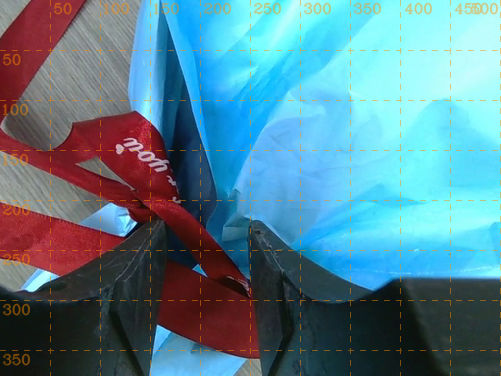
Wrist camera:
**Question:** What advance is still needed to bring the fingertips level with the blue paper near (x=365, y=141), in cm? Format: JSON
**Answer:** {"answer_cm": 5.8}

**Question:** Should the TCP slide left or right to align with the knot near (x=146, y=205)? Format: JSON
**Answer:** {"answer": "left"}

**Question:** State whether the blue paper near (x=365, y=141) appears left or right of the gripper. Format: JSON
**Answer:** {"answer": "right"}

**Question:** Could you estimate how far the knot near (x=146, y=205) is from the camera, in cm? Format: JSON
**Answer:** {"answer_cm": 14.0}

